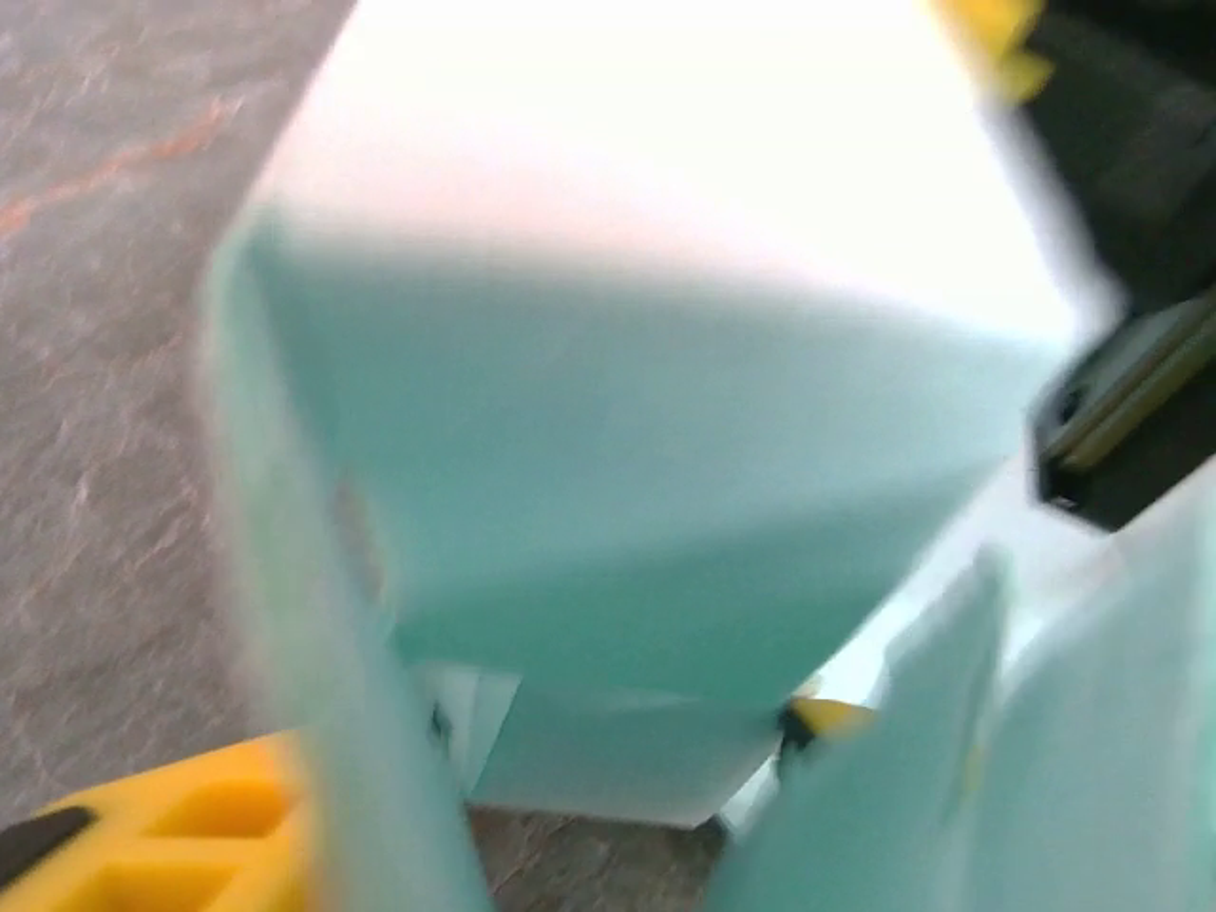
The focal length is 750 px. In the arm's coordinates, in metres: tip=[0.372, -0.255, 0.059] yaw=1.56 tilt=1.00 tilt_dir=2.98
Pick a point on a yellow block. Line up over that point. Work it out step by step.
Yellow block: at (187, 844)
Going straight down, the gripper lands at: (608, 734)
Offset right in the picture ≈ -0.040 m
Offset up in the picture ≈ -0.013 m
Picture right, in the arm's axes = (cos(yaw), sin(yaw)) = (cos(1.56), sin(1.56)) = (0.011, 1.000)
Picture up, in the arm's axes = (-sin(yaw), cos(yaw)) = (-1.000, 0.011)
Move = offset right × picture right + offset up × picture up = -0.040 × (0.011, 1.000) + (-0.013) × (-1.000, 0.011) = (0.013, -0.040) m
Goal = tip + move = (0.372, -0.255) + (0.013, -0.040) = (0.385, -0.295) m
Distance to move = √(0.013² + (-0.040)²) = 0.042 m
Lined up before the move (within 0.02 m)? 0.042 ≥ 0.02, so no
